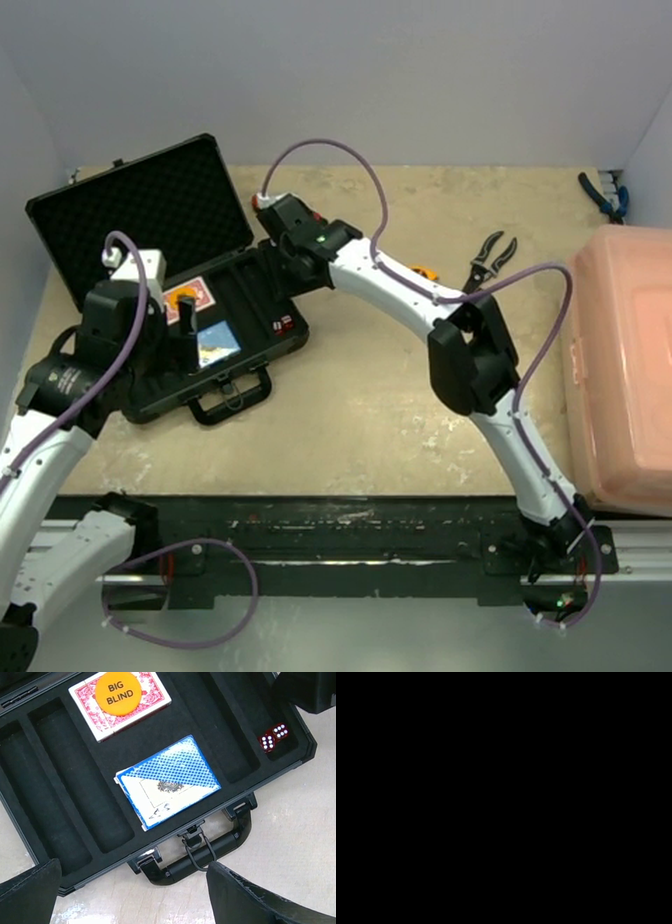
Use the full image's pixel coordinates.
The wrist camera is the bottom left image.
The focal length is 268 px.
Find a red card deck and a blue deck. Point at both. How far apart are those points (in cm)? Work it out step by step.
Red card deck: at (94, 710), depth ≈ 28.1 cm
Blue deck: at (168, 781), depth ≈ 27.8 cm
Gap in the image plane ≈ 10.9 cm
Depth gap = 28.1 - 27.8 = 0.3 cm
Total distance = √(gap in the image plane² + depth gap²) = √(10.9² + 0.3²) = 10.9 cm
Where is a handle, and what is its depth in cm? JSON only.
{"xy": [203, 856], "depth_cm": 31.8}
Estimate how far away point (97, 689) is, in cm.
27.9
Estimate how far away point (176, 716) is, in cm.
28.8
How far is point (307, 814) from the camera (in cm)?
34.4
